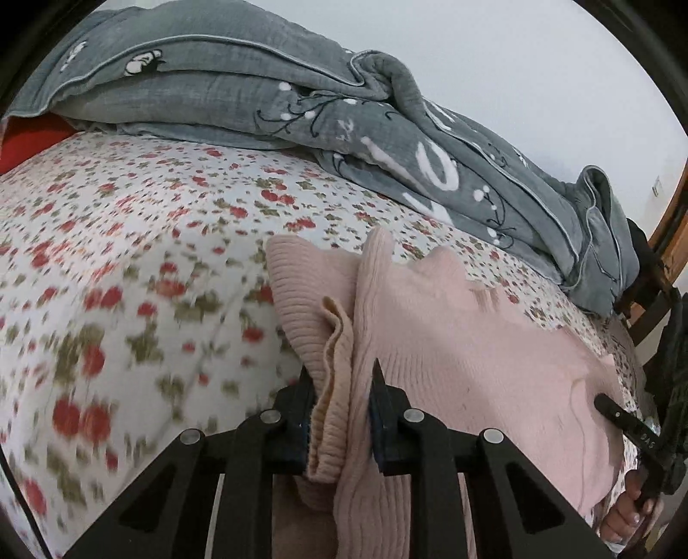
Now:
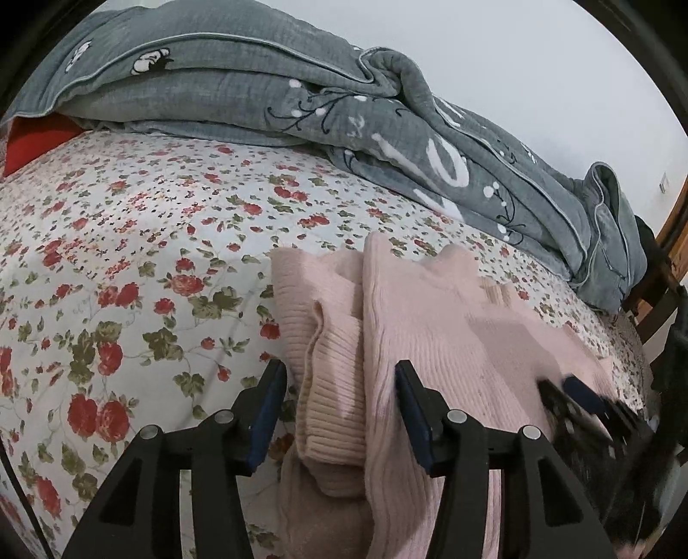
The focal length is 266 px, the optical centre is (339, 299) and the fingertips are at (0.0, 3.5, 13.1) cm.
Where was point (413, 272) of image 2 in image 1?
[401, 276]
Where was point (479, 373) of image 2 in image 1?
[467, 379]
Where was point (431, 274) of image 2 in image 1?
[420, 278]
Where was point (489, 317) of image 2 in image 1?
[479, 322]
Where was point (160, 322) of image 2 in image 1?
[143, 326]
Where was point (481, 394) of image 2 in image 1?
[468, 401]
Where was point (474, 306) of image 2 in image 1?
[464, 310]
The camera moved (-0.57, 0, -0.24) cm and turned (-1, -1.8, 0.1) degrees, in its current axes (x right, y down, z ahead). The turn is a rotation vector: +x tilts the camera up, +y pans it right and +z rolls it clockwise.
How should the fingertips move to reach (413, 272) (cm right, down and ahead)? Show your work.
Match in image 1: (401, 276)
Lens distortion: small
Without the rotation = (401, 276) rotated by (1, 1.8, -0.1) degrees = (410, 271)
Parallax in x = 410 − 413 = -3 px, too small to triangulate
Depth by eye ≈ 20.8 cm
Right of the camera = (x − centre x) × depth / focal length = (413 − 339) × 20.8 / 266 = 5.8 cm
Down from the camera = (y − centre y) × depth / focal length = (272 − 299) × 20.8 / 266 = -2.1 cm
Offset = (right, down, depth) − fingertips = (5.8, -2.1, 20.8) − (0.0, 3.5, 13.1) = (5.8, -5.6, 7.7) cm
Between the fingers? no
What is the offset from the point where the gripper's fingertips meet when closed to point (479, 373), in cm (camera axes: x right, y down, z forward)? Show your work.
Match in image 1: (467, 379)
Lens distortion: too large to triangulate
Depth by eye ≈ 15.2 cm
Right of the camera ≈ 9.2 cm
Down from the camera ≈ 4.9 cm
Offset = (right, down, depth) − fingertips = (9.2, 4.9, 15.2) − (0.0, 3.5, 13.1) = (9.2, 1.4, 2.1) cm
Between the fingers? no
